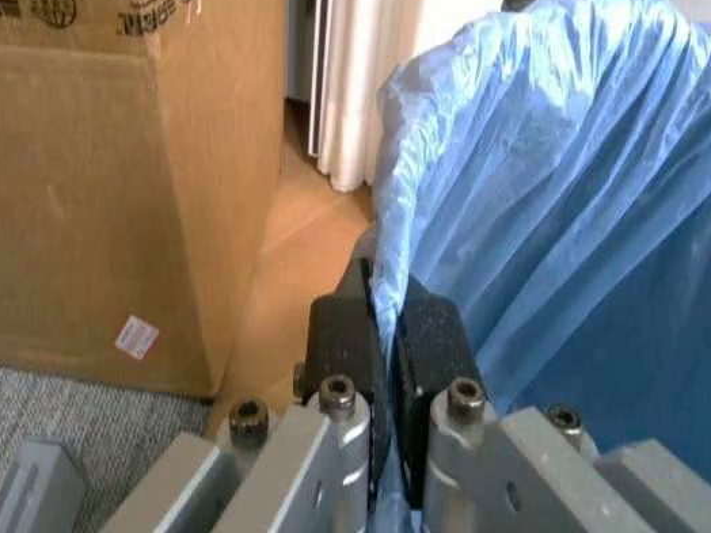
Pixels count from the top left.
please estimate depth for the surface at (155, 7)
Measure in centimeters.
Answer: 25.7
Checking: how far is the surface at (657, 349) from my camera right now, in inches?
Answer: 9.1
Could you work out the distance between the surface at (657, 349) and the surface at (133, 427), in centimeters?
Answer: 46.3
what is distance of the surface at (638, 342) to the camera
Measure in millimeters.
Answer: 235
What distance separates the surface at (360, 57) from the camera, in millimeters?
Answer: 543
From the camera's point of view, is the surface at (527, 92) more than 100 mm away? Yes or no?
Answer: yes
